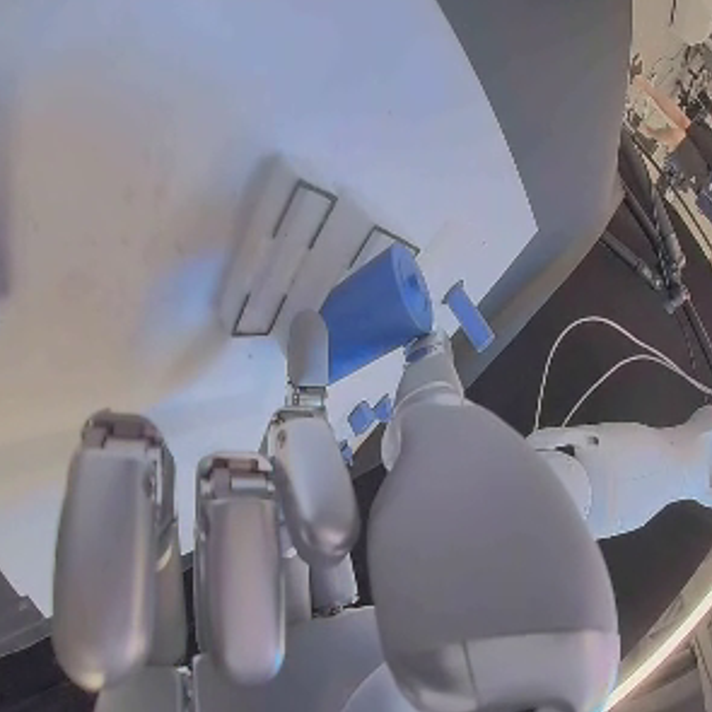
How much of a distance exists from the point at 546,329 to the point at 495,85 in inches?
24.64

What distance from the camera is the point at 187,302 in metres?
0.111

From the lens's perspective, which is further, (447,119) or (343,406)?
(343,406)

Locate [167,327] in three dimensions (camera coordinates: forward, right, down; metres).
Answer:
(0.111, -0.070, -0.011)

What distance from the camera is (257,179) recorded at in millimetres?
98

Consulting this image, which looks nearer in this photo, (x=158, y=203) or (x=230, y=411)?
(x=158, y=203)

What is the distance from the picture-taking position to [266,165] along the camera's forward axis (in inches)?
3.82

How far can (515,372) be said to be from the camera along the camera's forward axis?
68.0cm

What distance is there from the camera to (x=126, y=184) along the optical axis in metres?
0.072

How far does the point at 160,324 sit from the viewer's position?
108 mm

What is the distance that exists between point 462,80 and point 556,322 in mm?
648

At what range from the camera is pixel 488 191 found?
18.7 cm

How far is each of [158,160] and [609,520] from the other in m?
0.450

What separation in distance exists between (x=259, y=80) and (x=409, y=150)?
0.071m

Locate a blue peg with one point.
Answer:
(372, 310)

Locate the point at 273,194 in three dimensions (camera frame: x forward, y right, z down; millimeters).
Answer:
(100, -26, -42)

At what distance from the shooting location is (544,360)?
2.130 feet

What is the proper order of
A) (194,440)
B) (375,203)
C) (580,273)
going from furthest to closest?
(580,273), (194,440), (375,203)
